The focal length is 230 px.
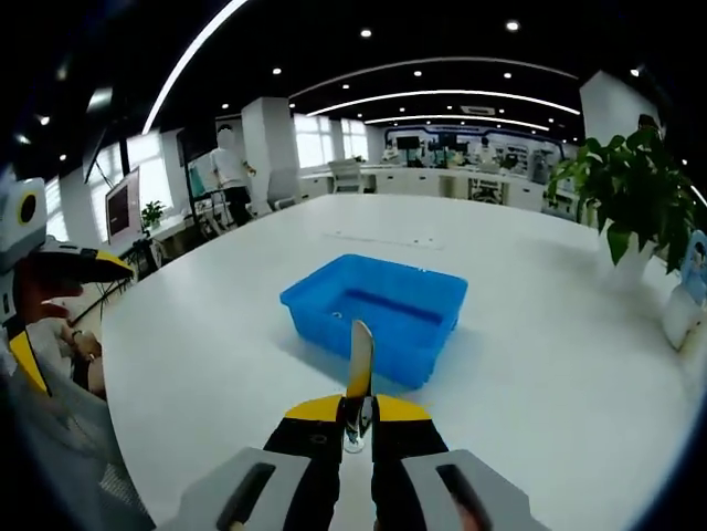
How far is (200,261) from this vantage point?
52.8cm

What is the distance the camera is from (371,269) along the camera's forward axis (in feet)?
0.967

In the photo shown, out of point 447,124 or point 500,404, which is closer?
point 500,404

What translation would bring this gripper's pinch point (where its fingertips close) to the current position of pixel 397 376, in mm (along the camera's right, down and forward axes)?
(31, 20, 62)

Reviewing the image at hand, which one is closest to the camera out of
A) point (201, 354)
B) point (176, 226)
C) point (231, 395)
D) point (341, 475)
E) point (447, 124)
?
point (341, 475)

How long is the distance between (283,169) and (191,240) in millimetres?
1274

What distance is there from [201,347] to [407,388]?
0.250 meters

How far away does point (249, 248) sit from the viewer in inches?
21.72

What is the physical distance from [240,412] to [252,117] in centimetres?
413.4

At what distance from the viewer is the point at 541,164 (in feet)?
6.071

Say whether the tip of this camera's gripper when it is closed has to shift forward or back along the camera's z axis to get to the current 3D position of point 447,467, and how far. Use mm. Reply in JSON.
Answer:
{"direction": "back", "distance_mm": 80}

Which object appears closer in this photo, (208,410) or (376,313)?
(208,410)

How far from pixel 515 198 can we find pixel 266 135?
3.515 metres

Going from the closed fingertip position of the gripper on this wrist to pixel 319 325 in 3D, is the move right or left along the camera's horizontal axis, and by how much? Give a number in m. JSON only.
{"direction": "left", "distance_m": 0.039}

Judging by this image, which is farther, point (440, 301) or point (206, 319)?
point (206, 319)

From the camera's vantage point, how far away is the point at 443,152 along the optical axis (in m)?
4.091

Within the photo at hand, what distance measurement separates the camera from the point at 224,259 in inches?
20.02

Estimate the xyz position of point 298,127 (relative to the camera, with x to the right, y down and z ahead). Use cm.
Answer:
(-126.5, -335.6, 420.1)

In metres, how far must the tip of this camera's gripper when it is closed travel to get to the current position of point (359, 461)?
0.067

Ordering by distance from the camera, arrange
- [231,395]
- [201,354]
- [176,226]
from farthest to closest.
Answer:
[176,226], [201,354], [231,395]

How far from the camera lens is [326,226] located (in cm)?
63.4

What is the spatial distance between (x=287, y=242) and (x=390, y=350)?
45.0cm

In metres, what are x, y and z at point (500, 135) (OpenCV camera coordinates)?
(3.435, -3.465, 3.954)

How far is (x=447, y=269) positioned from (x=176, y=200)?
14.721 ft

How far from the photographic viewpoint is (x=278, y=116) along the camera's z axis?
2996 millimetres

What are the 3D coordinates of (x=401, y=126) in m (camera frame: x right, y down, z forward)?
(1.134, -3.898, 4.885)

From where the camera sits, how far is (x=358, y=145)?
5.225 m
